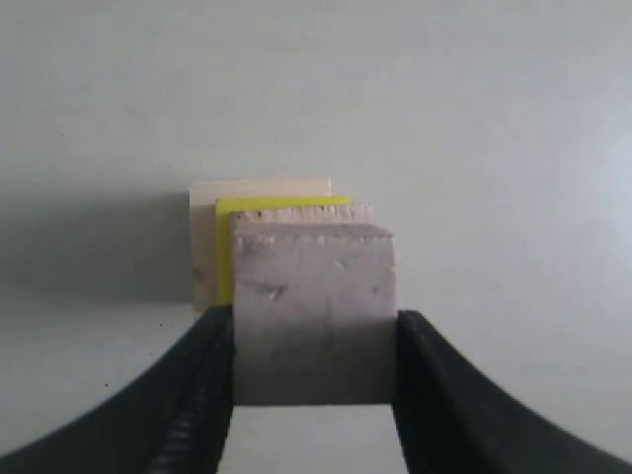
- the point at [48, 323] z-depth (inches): 12.8
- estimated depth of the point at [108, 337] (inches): 13.1
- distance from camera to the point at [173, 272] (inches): 13.4
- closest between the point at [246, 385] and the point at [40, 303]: point at [246, 385]
